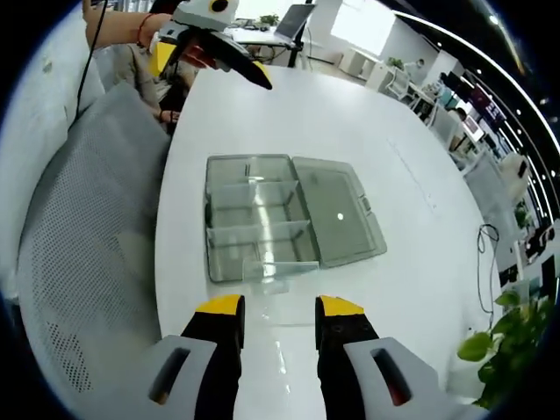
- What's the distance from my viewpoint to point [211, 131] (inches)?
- 12.7 inches, roughly.
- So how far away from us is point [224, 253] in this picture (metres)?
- 0.215 metres, roughly.
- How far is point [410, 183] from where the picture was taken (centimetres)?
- Depth: 38.4 centimetres.
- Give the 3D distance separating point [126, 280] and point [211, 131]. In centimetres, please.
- I'd say 29.5 centimetres.
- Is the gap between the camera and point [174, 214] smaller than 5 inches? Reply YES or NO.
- NO.
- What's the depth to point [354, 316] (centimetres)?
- Point [354, 316] sits about 7.4 centimetres away.
